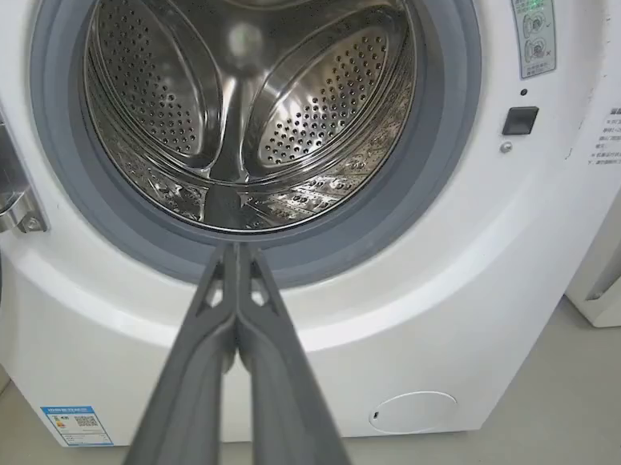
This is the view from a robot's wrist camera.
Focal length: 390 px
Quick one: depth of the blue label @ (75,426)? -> 48.4 cm
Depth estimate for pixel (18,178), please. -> 29.0 cm
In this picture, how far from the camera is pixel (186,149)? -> 69.3 cm
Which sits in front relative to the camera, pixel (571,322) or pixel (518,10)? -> pixel (518,10)
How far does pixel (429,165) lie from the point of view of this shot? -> 34.6 cm
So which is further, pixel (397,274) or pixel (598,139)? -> pixel (397,274)
